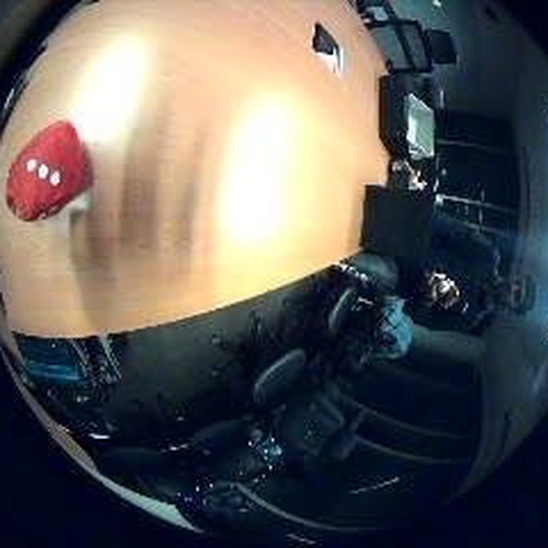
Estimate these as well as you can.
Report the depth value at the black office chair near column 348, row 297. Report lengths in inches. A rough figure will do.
Approximately 64 inches.
